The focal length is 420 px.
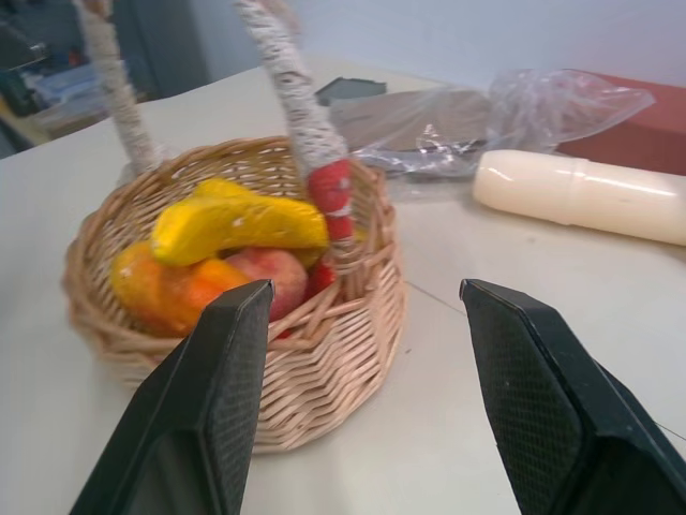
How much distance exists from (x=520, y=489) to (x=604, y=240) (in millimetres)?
344

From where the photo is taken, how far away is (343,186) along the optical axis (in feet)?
0.550

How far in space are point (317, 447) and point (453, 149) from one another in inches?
13.33

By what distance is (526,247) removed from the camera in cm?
35.5

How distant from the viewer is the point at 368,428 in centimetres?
24.9

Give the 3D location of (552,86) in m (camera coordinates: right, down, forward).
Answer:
(0.223, -0.177, 0.433)

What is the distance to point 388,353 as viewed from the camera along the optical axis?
23.9 centimetres

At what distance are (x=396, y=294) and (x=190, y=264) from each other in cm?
11.2

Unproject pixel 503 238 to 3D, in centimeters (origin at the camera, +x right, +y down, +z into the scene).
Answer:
(14.5, -1.6, 36.7)

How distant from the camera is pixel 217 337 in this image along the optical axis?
0.231 ft

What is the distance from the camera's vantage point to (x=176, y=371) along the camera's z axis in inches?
2.54

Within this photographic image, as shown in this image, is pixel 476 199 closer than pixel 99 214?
No

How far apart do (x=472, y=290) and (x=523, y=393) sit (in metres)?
0.031

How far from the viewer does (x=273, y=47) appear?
147 millimetres

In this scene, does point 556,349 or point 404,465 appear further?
point 404,465

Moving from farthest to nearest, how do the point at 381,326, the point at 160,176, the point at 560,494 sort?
the point at 160,176, the point at 381,326, the point at 560,494

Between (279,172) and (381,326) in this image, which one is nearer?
(381,326)

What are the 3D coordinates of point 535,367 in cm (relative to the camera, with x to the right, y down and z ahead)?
(3.1, 1.7, 6.6)

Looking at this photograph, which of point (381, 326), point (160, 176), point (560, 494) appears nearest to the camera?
point (560, 494)

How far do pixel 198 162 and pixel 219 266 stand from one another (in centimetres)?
11.9

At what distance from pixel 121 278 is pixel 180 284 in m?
0.036

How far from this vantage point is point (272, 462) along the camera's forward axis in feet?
0.782

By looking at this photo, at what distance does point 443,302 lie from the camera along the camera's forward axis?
0.320 meters
